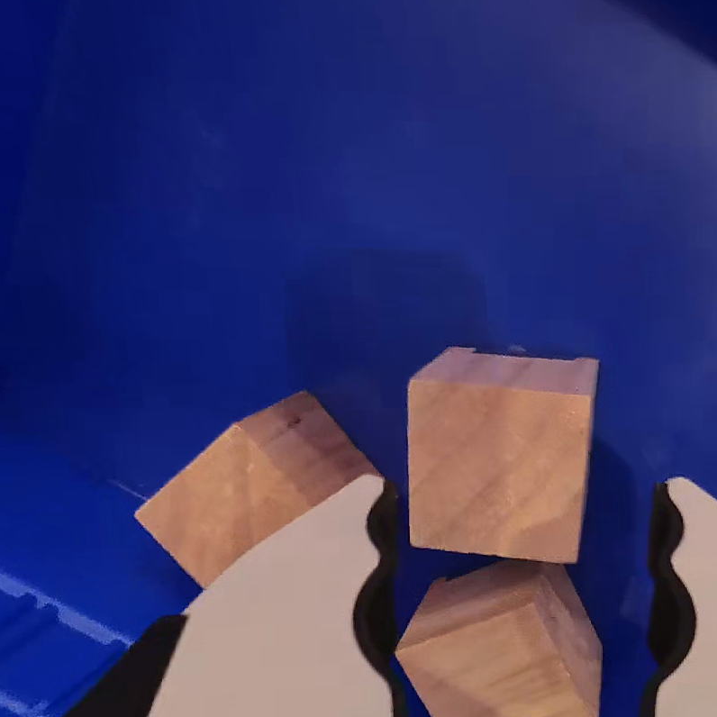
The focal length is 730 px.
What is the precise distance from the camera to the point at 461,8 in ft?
0.594

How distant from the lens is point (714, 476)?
0.565 ft

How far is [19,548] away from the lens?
20.1 cm

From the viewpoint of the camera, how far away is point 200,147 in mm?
209

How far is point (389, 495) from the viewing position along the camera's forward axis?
0.391 ft

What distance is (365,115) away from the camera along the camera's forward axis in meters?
0.193

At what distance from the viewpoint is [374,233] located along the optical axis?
7.72 inches

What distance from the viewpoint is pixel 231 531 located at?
0.178 meters
